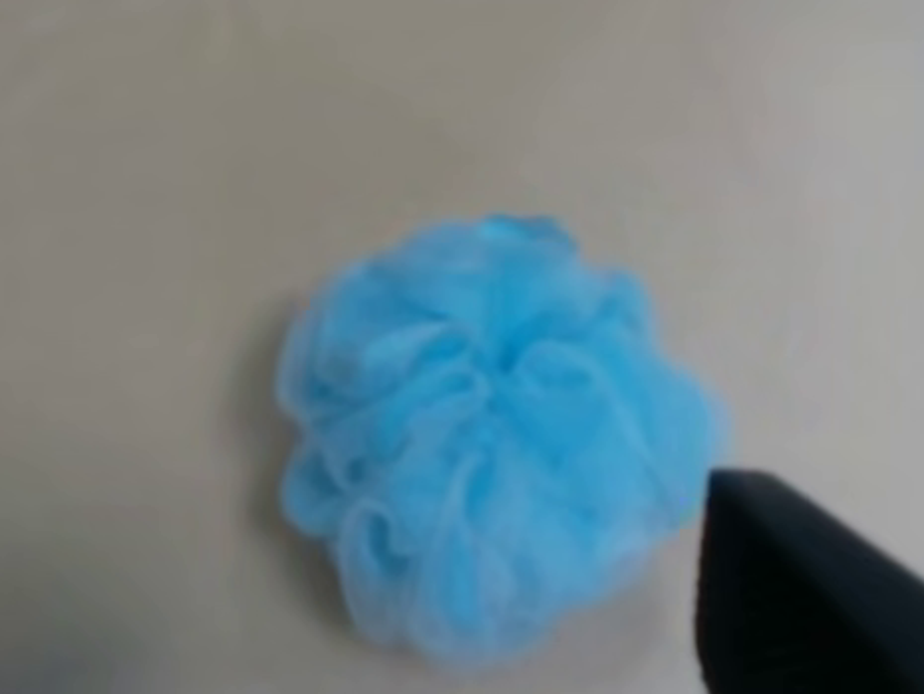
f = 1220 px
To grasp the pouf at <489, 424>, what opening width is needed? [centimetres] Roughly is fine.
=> I'd estimate 12 cm.
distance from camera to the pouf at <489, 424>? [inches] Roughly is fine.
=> About 14 in.
